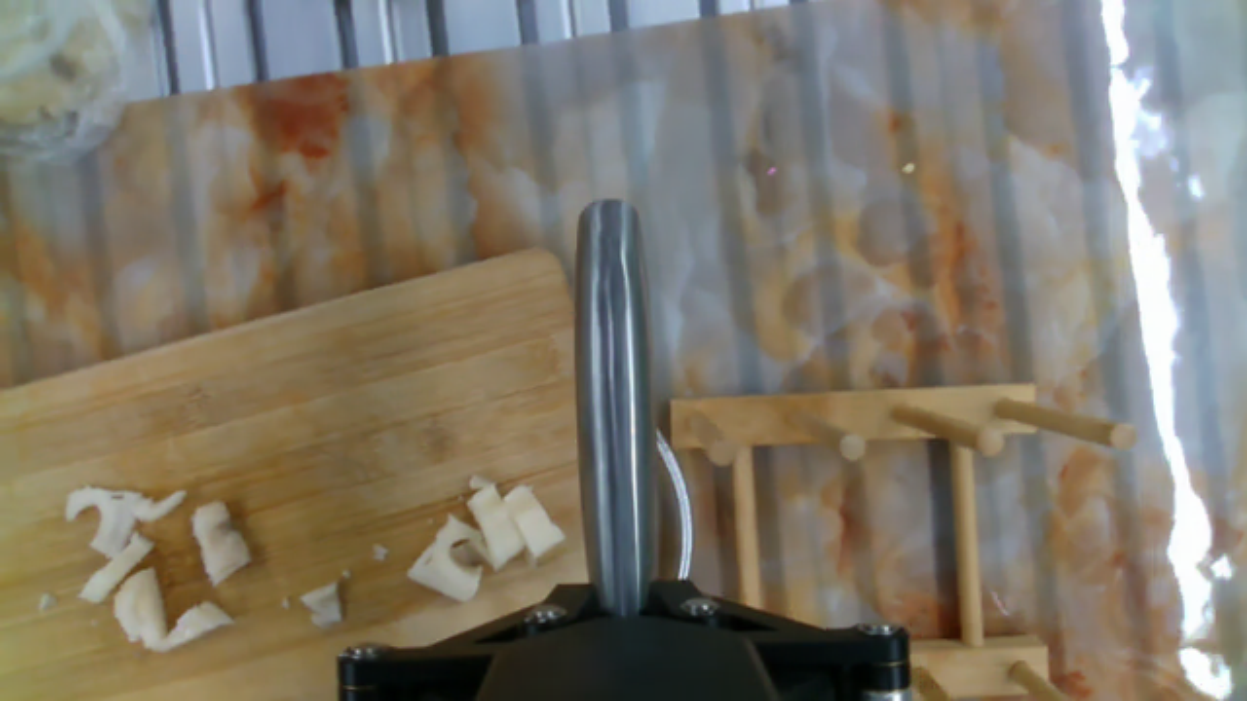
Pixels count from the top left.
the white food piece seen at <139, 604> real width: 0.8 in.
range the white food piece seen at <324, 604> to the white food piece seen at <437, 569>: 2.1 in.
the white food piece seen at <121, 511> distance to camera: 14.8 in.
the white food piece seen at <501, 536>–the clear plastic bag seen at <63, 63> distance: 10.4 in.
